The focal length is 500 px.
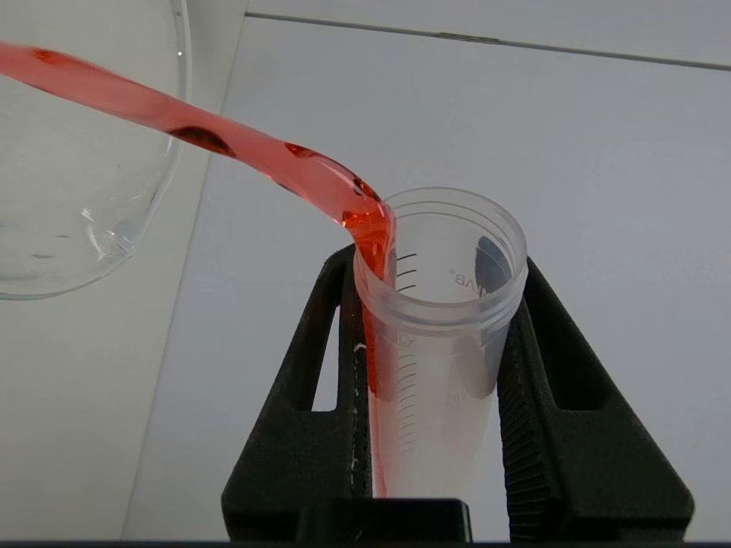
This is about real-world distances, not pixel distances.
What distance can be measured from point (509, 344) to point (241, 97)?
31.3cm

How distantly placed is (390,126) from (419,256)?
21.1cm

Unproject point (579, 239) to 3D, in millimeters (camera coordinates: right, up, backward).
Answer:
(146, 24, -332)

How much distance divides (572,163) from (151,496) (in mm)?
361

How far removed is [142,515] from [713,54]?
508 mm

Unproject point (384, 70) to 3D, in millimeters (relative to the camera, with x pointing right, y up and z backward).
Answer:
(15, 151, -368)

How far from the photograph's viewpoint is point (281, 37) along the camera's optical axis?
1.252ft

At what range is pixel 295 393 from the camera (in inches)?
4.67

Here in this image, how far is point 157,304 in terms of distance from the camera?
321 mm

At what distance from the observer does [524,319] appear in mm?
136

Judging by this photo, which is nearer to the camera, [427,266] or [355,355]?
[355,355]

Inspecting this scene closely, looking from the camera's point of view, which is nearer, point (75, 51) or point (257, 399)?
point (75, 51)

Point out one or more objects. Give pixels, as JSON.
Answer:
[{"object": "clear test tube", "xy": [440, 335]}]

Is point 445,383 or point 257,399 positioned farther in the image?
point 257,399

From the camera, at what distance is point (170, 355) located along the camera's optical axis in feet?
1.120

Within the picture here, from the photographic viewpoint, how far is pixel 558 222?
336 mm

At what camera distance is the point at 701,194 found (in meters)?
0.332

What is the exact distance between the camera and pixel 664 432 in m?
0.304
